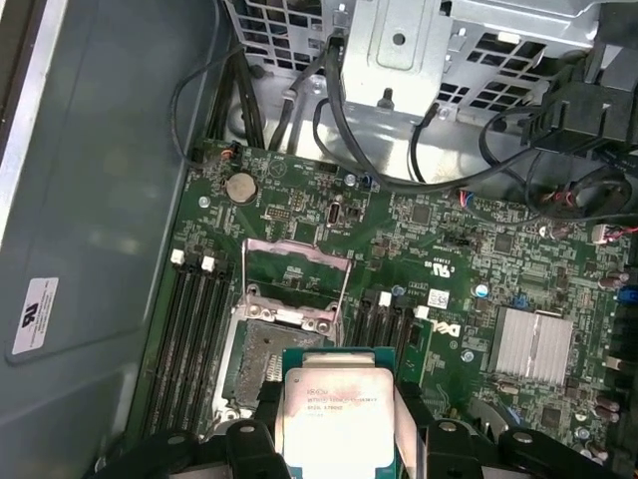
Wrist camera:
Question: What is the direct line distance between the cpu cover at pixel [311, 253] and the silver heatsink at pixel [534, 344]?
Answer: 15.5 centimetres

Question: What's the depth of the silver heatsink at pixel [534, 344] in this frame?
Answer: 25.0 centimetres

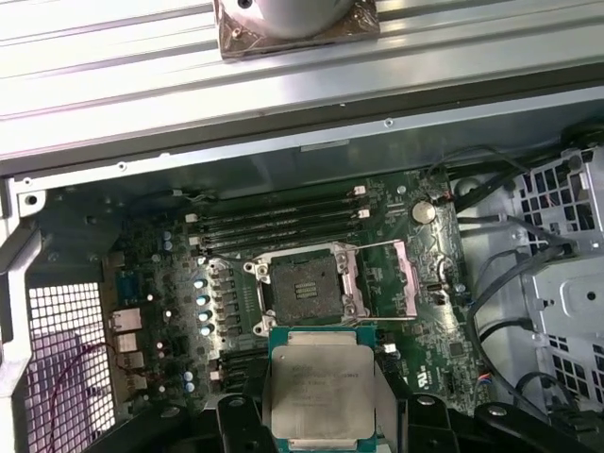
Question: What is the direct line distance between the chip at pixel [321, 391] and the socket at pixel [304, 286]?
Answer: 17.6 centimetres

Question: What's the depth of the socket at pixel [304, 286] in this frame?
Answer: 32.9 centimetres

